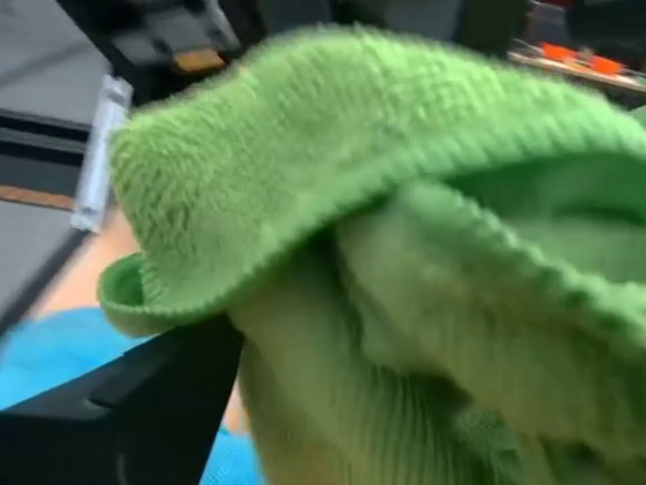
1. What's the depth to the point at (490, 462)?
7.5 cm, roughly.
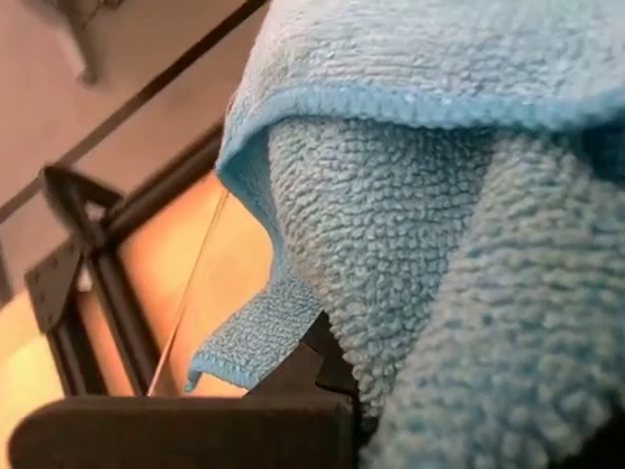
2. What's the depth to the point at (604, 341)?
5.4 cm, roughly.
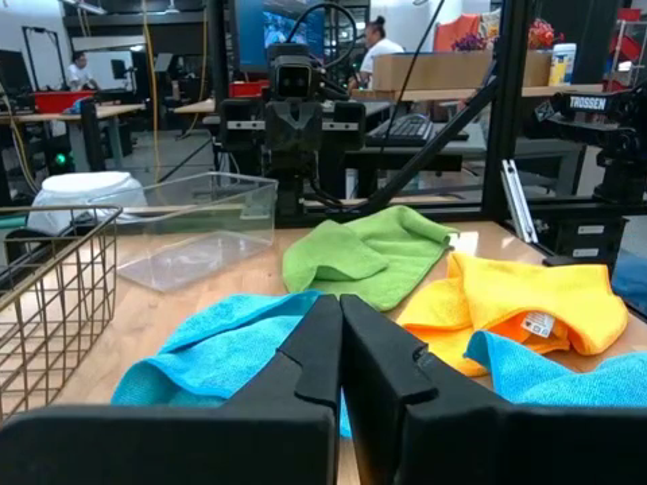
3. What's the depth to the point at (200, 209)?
55.4 cm, roughly.
